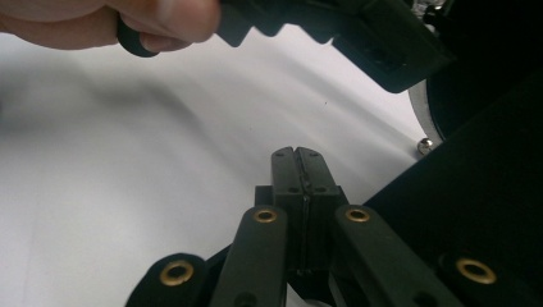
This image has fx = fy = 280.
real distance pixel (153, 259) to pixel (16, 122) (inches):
4.7
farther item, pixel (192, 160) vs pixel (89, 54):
pixel (89, 54)
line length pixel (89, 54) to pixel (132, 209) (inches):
5.5
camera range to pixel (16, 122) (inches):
6.1
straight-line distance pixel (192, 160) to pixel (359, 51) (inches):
3.9
